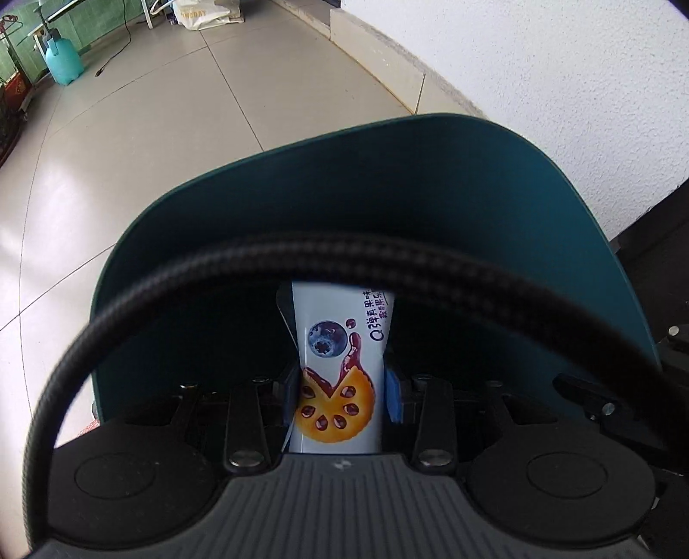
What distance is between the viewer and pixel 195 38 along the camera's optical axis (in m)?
0.67

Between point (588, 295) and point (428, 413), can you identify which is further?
point (588, 295)

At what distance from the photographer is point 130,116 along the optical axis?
53.5 cm

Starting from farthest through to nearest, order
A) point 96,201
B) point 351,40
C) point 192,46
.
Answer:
point 192,46
point 351,40
point 96,201

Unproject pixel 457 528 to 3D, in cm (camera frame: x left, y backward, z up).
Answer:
(-1.9, -3.9, -4.0)

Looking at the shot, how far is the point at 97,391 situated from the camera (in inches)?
3.39

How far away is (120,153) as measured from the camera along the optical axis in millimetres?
489

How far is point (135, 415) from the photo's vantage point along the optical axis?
2.70 inches

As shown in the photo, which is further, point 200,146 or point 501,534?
point 200,146

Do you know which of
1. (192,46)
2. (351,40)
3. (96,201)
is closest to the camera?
(96,201)

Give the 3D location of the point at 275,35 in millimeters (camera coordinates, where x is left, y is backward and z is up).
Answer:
(181, -643, 670)

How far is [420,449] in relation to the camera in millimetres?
61

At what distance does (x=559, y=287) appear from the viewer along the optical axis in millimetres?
123

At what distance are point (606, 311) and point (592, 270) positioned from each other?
0.02 meters

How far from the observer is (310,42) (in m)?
0.62

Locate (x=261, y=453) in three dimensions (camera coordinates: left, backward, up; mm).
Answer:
(18, -60, -36)

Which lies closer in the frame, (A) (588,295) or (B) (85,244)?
(A) (588,295)

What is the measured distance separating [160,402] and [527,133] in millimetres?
462

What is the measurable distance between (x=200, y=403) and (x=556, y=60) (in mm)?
434

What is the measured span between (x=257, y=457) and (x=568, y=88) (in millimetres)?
423

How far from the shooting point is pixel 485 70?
337mm

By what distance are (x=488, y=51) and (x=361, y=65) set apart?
1.141 ft

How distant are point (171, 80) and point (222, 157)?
1.261ft
